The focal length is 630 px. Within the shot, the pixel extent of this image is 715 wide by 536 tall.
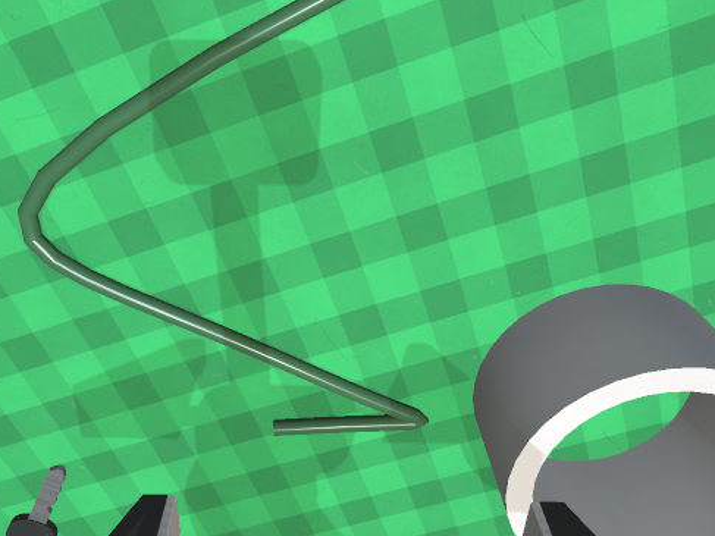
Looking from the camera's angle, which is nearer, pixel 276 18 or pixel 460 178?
pixel 276 18

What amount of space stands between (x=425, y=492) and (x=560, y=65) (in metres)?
0.18

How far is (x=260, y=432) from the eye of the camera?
9.97 inches

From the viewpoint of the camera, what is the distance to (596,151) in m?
0.20

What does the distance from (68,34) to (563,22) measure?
0.14 metres

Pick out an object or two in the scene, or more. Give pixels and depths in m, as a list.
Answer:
- key [37, 522]: 0.266 m

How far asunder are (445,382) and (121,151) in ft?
0.47

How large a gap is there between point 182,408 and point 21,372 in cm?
6.2

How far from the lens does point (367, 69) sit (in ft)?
0.62

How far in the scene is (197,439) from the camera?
0.831 feet

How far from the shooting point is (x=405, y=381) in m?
0.24

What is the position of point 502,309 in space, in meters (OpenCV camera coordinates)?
(0.052, 0.015, 0.232)

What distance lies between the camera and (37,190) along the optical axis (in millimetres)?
193

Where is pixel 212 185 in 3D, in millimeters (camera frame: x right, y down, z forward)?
(-47, -27, 202)

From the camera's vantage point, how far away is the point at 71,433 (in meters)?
0.25

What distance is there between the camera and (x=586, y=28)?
0.613 feet
